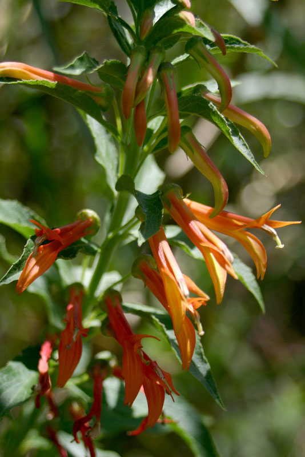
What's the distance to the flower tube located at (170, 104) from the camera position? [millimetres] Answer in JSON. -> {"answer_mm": 187}
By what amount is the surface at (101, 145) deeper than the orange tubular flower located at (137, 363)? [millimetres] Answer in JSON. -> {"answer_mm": 43}
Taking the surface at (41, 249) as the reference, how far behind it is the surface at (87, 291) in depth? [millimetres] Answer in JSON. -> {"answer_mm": 40}
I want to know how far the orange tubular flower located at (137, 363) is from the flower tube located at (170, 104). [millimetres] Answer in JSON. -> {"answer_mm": 72}
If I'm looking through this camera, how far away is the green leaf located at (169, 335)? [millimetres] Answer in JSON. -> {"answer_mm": 213}
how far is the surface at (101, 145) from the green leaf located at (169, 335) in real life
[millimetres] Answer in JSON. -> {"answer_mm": 68}
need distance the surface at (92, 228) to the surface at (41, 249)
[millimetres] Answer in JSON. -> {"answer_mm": 30}
